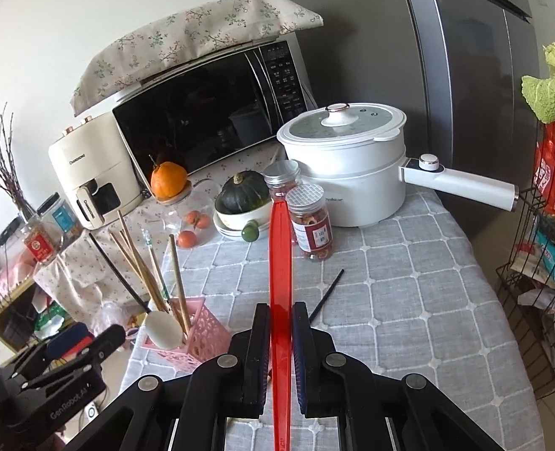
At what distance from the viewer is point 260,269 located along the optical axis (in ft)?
1.480

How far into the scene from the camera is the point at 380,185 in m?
0.395

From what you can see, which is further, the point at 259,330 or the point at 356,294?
the point at 356,294

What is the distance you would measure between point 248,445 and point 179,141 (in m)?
0.601

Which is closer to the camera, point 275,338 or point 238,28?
point 275,338

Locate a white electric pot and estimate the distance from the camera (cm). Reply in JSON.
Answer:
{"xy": [348, 167], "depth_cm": 37.5}

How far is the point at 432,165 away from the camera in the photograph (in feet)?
1.151

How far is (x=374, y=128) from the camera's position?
0.369 metres

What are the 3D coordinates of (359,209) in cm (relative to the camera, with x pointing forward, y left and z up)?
(42.2, -13.8, 2.8)

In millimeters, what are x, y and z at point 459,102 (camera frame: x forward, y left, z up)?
(398, -373, 264)

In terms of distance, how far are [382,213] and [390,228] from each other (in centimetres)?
3.1

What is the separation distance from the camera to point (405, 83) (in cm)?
48.1

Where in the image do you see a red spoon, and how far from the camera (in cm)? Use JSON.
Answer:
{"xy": [281, 285], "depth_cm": 11.7}

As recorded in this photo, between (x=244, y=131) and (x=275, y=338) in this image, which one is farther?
(x=244, y=131)

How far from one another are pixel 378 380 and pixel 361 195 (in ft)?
1.201

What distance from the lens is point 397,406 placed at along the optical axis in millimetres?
57

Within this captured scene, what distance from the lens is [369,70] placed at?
22.21 inches

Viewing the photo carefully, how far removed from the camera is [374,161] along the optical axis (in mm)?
368

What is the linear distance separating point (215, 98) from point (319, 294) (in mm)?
481
